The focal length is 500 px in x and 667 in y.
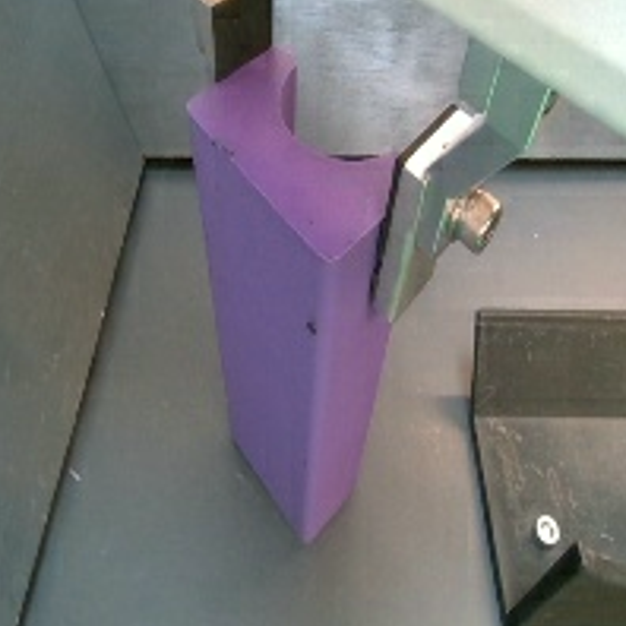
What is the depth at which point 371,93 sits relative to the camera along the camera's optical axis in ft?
1.117

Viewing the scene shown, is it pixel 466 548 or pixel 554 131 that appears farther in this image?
pixel 554 131

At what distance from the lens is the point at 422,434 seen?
258 millimetres

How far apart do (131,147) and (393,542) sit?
254 millimetres

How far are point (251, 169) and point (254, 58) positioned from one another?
0.130 feet

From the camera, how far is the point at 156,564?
224mm

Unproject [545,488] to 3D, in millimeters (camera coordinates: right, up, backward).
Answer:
(109, -62, -239)

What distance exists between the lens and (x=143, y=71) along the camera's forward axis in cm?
33.7

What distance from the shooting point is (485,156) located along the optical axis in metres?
0.104

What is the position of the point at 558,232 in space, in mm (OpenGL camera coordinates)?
(157, 39, -325)

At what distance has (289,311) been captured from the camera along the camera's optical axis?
5.90 inches

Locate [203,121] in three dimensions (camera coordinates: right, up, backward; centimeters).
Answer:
(-3.3, 4.3, -14.6)

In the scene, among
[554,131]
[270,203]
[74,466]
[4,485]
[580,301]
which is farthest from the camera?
[554,131]

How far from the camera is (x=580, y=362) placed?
0.252 m

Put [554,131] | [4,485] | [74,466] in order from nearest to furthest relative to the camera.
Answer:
[4,485], [74,466], [554,131]

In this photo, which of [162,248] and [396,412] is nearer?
[396,412]

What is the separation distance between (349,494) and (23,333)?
0.565 feet

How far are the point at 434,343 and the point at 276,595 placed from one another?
134 mm

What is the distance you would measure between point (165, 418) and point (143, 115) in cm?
17.3

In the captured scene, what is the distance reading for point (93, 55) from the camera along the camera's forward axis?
328mm

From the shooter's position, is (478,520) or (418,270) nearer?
(418,270)

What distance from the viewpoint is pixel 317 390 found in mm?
162

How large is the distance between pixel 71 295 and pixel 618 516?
28.5 centimetres
